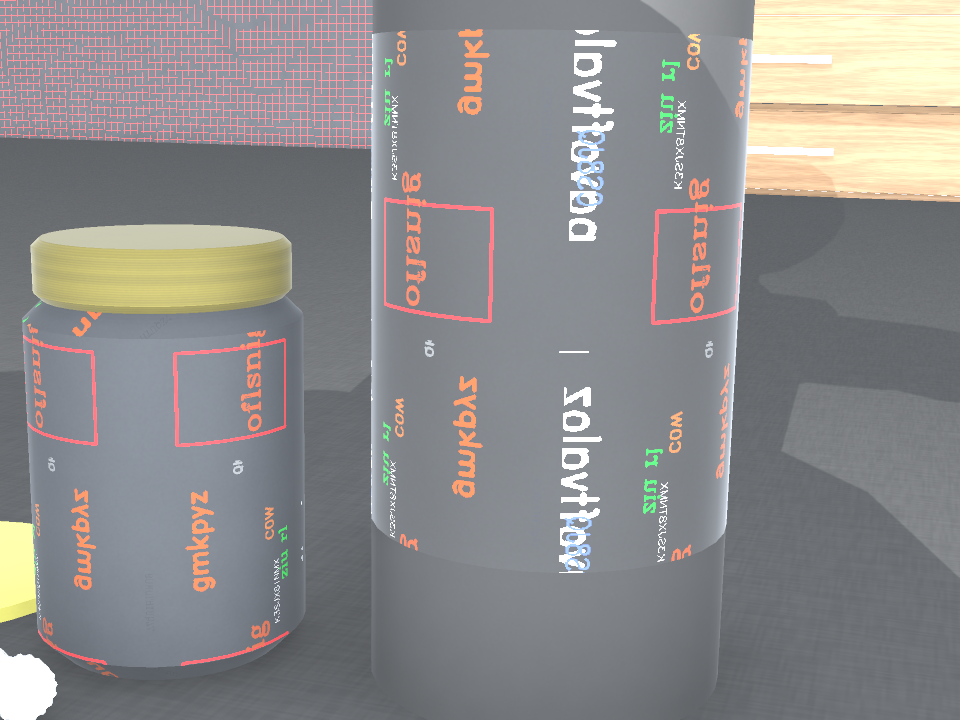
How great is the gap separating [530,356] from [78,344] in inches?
4.18

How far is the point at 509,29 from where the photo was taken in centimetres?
27.2

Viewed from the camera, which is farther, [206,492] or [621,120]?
[206,492]

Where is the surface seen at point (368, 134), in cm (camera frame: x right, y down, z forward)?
(-29.0, -58.6, 348.2)

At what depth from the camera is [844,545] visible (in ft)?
1.43

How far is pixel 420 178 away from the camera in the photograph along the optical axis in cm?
28.8

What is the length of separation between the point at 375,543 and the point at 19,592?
0.12 metres

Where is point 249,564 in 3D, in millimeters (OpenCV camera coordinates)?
(-56, 50, 326)

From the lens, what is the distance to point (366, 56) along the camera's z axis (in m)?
3.44

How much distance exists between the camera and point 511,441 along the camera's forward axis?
28.8 centimetres

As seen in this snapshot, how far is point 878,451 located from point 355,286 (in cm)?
52.5

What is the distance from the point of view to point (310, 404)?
2.037 feet

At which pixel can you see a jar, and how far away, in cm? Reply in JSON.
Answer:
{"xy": [165, 447], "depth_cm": 31.1}

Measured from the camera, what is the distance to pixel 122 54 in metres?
3.67

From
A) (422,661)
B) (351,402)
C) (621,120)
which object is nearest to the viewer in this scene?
(621,120)

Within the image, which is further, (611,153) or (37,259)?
(37,259)

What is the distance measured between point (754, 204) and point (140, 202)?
32.58 inches

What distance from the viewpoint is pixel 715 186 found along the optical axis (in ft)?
0.95
